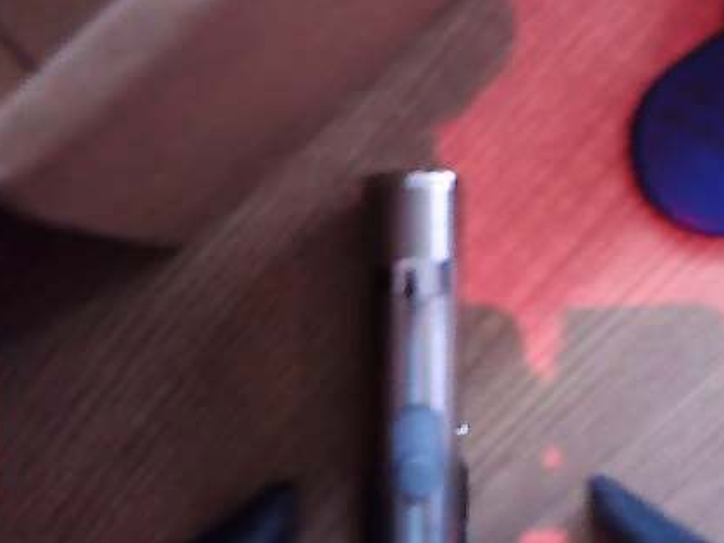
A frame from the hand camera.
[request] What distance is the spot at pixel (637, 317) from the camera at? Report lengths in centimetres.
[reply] 13.4 centimetres
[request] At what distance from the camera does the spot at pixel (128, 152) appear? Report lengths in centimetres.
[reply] 8.5 centimetres
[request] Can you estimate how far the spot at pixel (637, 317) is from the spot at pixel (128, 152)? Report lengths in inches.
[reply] 3.5 inches
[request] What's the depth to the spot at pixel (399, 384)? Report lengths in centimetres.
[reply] 12.0 centimetres
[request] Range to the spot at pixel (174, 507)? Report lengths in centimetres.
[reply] 13.6 centimetres
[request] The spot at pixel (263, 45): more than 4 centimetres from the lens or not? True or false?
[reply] true
